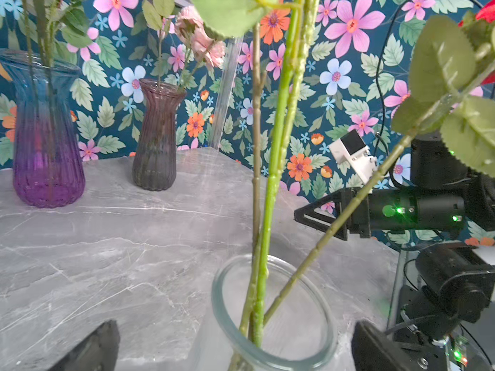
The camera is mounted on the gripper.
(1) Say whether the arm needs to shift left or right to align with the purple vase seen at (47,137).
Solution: Should be left.
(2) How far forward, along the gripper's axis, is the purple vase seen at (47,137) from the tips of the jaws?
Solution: Roughly 0.326 m.
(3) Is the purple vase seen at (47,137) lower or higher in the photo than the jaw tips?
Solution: In the photo, the purple vase seen at (47,137) appears higher than the jaw tips.
